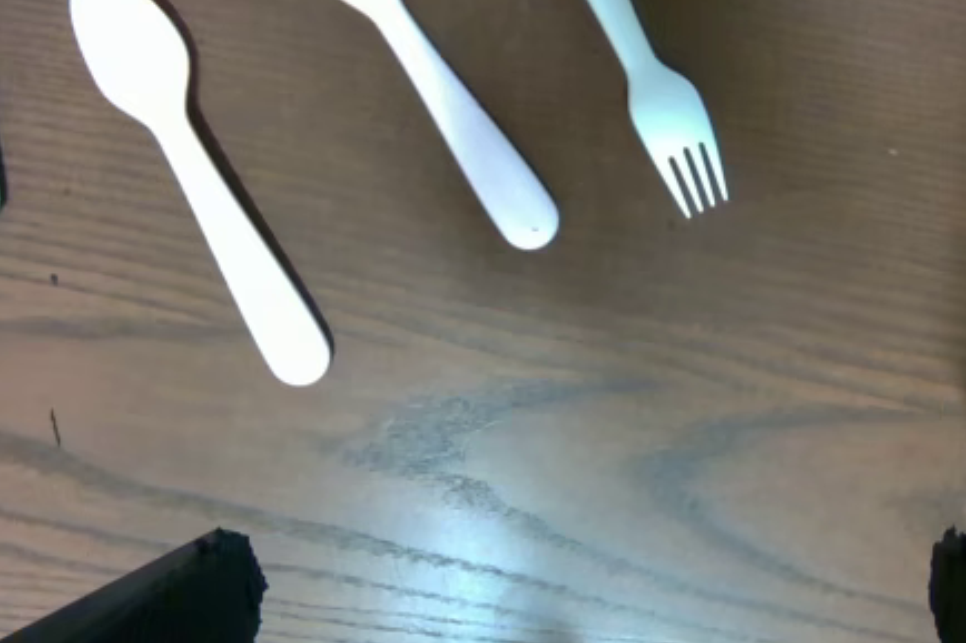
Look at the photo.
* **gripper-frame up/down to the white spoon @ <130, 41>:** up: 1.9 inches
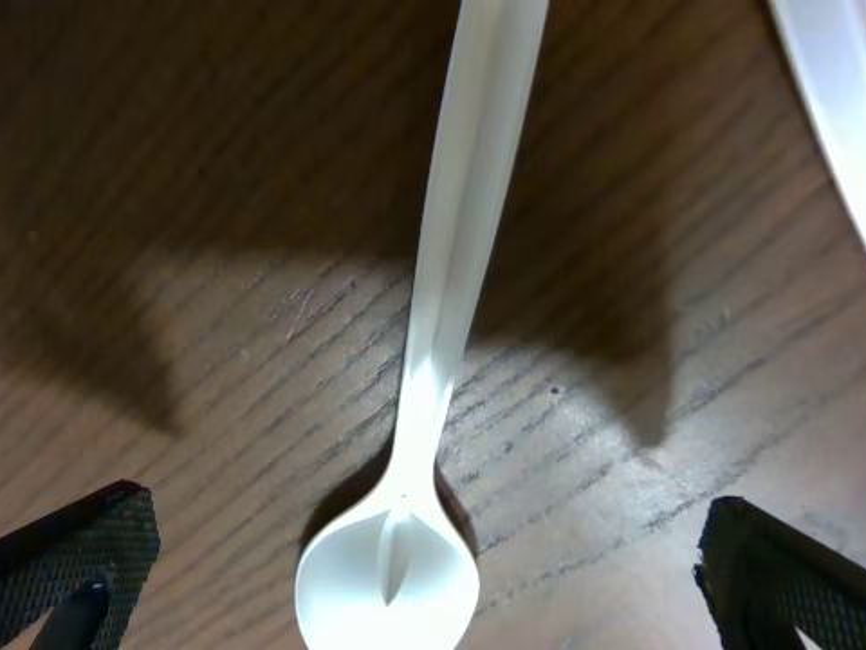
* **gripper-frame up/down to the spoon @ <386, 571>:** down: 0.9 inches
